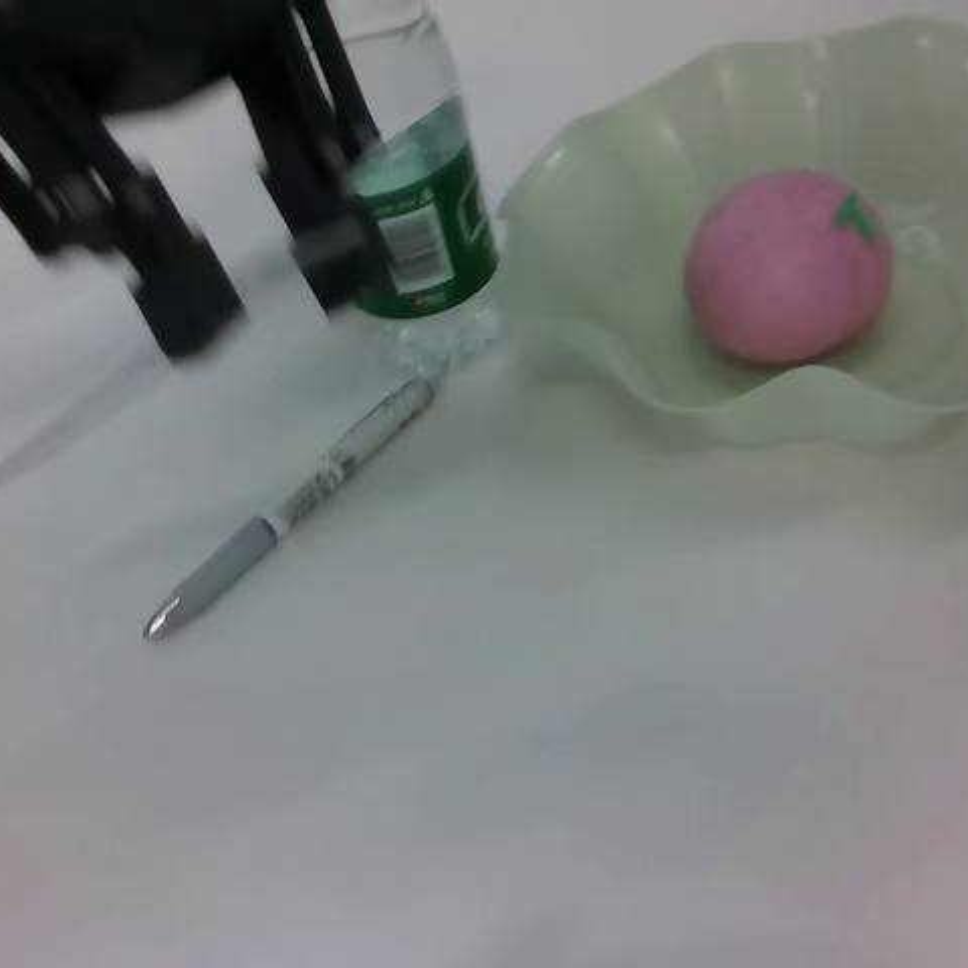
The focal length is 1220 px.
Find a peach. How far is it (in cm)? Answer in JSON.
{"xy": [785, 263], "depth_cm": 38.3}
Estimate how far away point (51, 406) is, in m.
0.52
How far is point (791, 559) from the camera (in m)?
0.36
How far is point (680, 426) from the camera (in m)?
0.41
